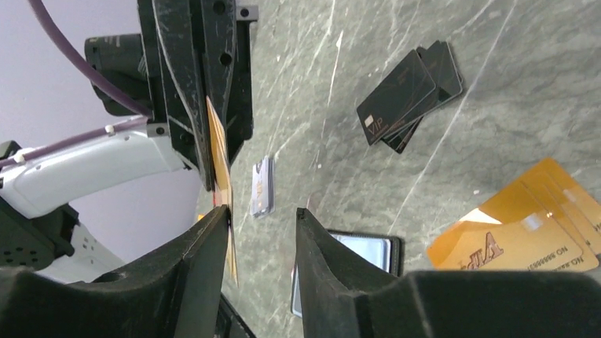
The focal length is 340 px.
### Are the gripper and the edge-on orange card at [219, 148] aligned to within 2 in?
yes

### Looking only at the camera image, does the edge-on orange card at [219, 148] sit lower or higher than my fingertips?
higher

